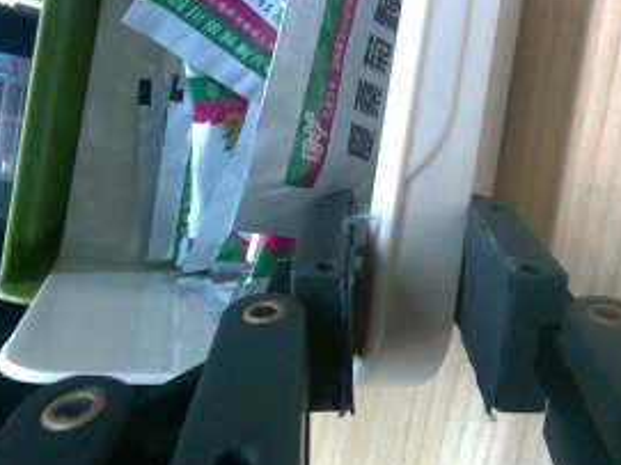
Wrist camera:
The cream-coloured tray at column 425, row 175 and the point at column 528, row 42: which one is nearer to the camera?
cream-coloured tray at column 425, row 175
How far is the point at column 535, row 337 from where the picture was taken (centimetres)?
7.4
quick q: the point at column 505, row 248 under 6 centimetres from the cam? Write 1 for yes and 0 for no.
0
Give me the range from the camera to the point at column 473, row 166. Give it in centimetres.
9.6
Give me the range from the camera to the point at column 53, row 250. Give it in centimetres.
17.2
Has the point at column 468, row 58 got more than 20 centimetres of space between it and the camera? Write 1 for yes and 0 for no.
0
